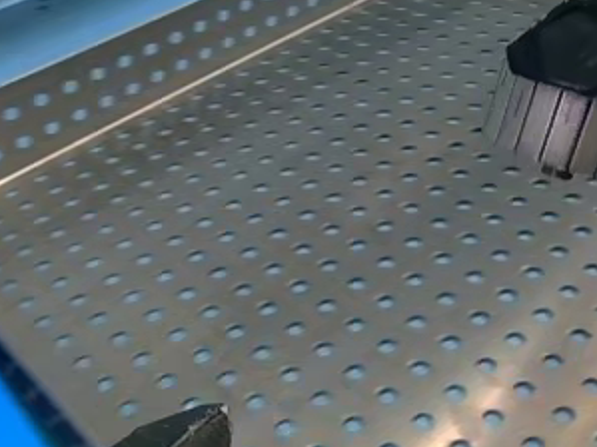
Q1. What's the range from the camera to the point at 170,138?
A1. approx. 39.5 cm

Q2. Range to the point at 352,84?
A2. approx. 41.3 cm

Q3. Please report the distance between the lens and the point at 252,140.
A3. approx. 38.4 cm

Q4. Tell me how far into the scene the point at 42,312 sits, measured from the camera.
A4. approx. 30.6 cm

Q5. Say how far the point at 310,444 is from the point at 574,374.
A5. approx. 8.8 cm

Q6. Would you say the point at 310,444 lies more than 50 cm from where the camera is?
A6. no

